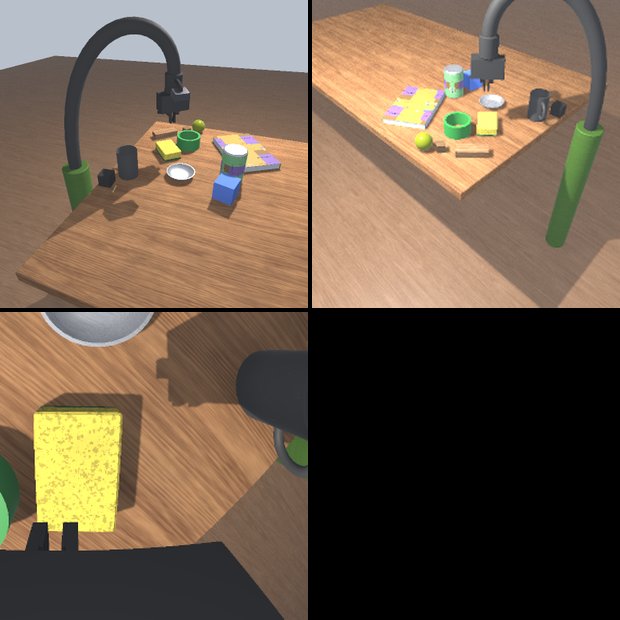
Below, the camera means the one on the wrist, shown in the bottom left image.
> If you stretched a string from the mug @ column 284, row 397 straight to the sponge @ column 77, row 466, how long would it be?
0.16 m
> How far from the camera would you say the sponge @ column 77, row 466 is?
0.22 m
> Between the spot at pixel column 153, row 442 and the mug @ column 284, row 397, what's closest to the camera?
The mug @ column 284, row 397
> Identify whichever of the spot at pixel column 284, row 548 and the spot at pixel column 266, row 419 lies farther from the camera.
The spot at pixel column 284, row 548
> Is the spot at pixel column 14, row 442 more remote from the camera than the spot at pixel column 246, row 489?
No
